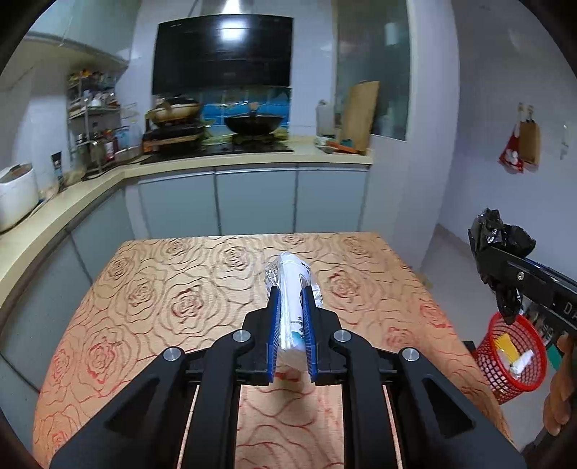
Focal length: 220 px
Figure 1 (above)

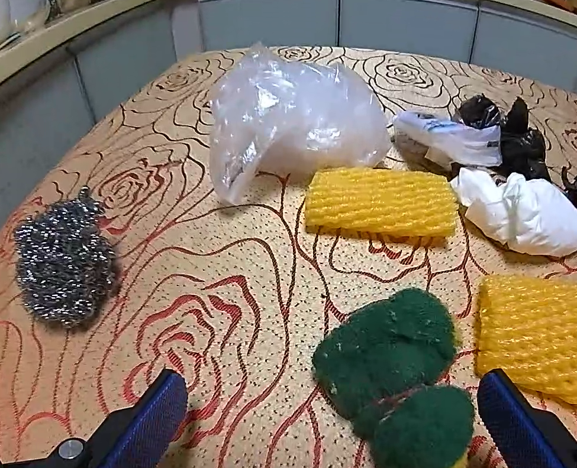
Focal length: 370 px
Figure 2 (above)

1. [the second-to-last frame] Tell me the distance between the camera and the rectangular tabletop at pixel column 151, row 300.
approximately 31.0 centimetres
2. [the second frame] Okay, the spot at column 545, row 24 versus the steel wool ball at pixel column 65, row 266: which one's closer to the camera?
the steel wool ball at pixel column 65, row 266
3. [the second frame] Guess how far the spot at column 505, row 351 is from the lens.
approximately 11.7 centimetres
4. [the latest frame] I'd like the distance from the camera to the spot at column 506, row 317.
approximately 12.3 centimetres
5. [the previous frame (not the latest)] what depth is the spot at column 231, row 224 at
approximately 100.6 centimetres
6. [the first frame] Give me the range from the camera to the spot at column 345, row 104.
approximately 109.9 centimetres
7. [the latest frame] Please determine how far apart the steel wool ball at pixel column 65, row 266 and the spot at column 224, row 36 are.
approximately 91.1 centimetres
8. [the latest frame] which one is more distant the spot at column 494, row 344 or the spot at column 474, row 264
the spot at column 474, row 264
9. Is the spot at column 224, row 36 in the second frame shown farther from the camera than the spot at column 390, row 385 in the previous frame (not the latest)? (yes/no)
yes
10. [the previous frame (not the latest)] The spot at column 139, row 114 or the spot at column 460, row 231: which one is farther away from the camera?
the spot at column 460, row 231
